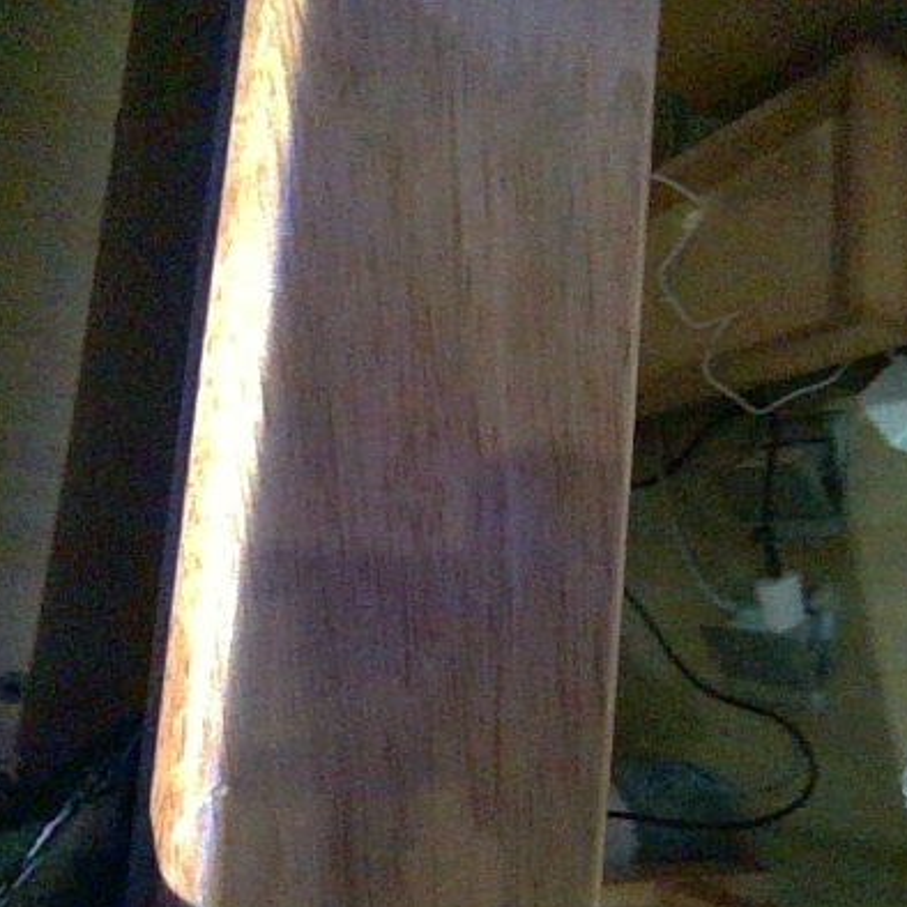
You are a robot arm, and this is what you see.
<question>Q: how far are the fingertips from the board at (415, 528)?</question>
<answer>Measured at the fingertips, my distance to the board at (415, 528) is 35mm.</answer>
